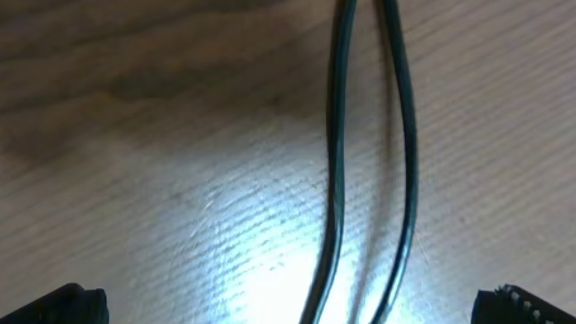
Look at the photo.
**distance from the table near (74, 87) to the surface at (472, 159)? Report lengths in m. Round it.**
0.15 meters.

**How far is the table near (74, 87) from where the picture was taken? Report lengths in m. Round it.**
0.13 meters.

**does the camera sit more than 0.09 meters from the surface at (302, 266)
Write 1 for yes and 0 for no.**
1

**what depth is the surface at (199, 136) at
Report lengths in m. Round it.**
0.14 meters.

**Find the distance between the surface at (500, 34) and the camera. Report lengths in m. Round it.**
0.16 meters.

**For this image, is the camera closer to the surface at (279, 287) or not, when compared with the surface at (102, 92)? Write 1 for yes and 0 for no.**
0

**In this picture, how far from the camera is the surface at (472, 159)? Report lengths in m. Round it.**
0.16 meters.

